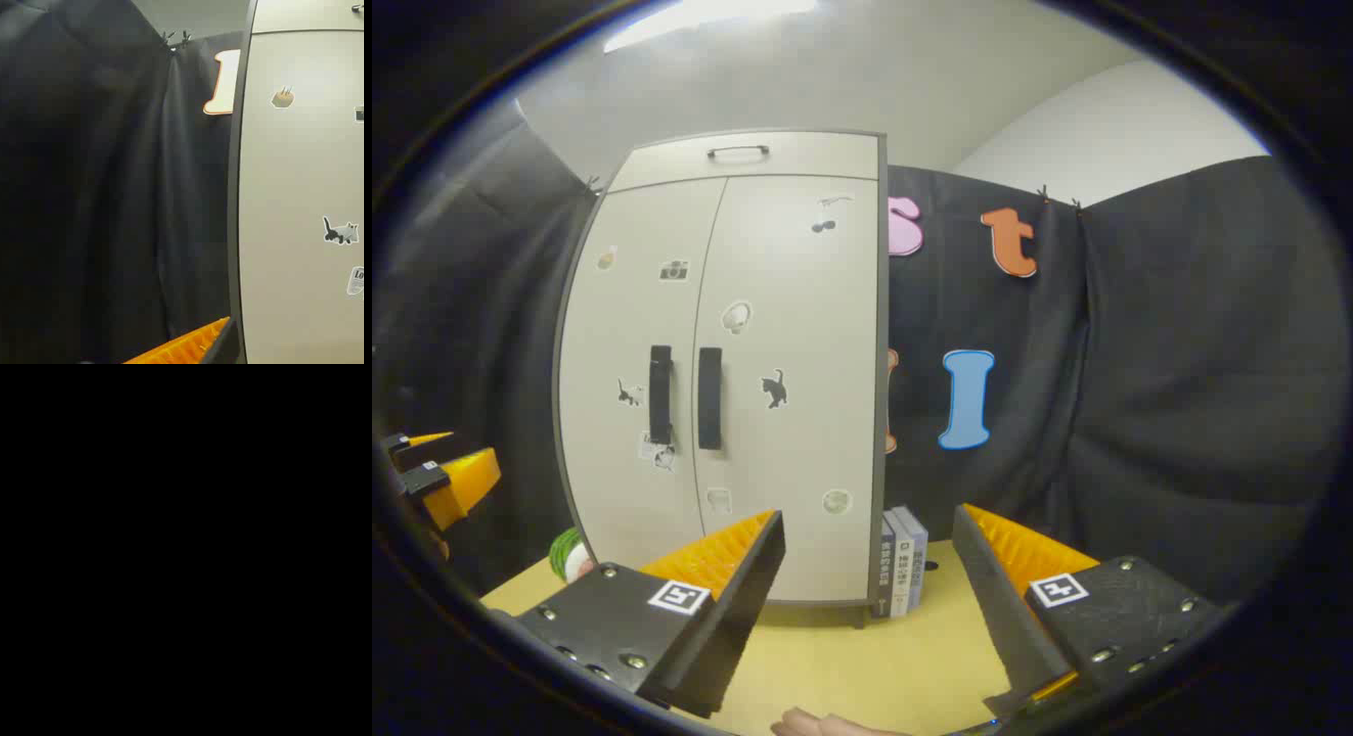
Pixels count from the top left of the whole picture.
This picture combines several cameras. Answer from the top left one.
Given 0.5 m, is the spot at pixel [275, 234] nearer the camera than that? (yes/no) Yes
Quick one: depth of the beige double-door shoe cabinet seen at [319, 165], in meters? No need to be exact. I'd say 0.36 m.
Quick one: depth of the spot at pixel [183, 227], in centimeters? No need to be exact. Looks like 91 cm.
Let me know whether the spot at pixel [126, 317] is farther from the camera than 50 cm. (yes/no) Yes
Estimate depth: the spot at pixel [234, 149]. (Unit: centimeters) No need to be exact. Looks like 41 cm.
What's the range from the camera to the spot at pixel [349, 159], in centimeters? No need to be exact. Roughly 34 cm.
